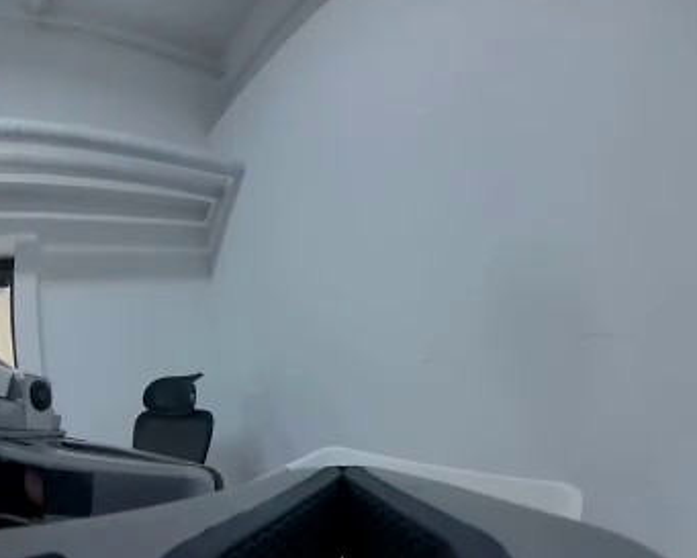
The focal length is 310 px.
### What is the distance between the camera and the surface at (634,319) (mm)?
Estimated at 504 mm.

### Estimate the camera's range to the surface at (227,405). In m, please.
About 1.592 m from the camera.

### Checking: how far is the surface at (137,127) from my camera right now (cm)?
Approximately 151.8 cm.

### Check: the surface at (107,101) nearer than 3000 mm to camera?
Yes

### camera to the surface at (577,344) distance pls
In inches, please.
That's 22.8 in.

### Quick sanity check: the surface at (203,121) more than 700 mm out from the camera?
Yes

